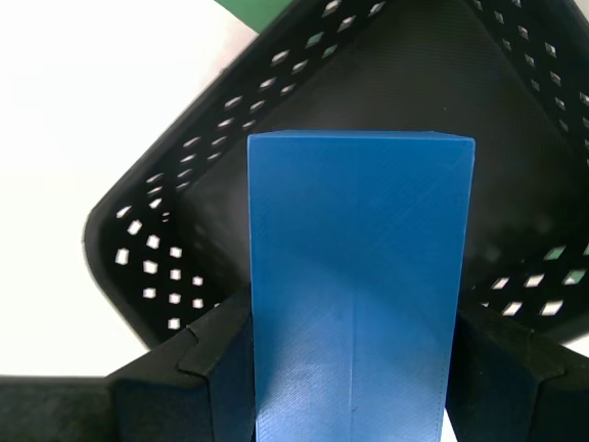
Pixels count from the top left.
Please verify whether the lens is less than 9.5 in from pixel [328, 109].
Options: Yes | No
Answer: Yes
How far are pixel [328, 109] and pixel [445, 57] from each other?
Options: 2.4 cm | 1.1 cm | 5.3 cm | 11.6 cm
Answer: 5.3 cm
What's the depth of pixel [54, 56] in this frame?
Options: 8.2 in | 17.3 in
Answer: 8.2 in
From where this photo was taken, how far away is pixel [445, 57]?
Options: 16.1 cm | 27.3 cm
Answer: 16.1 cm
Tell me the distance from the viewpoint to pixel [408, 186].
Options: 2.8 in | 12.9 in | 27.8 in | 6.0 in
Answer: 2.8 in
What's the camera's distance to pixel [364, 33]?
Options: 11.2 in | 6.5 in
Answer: 6.5 in
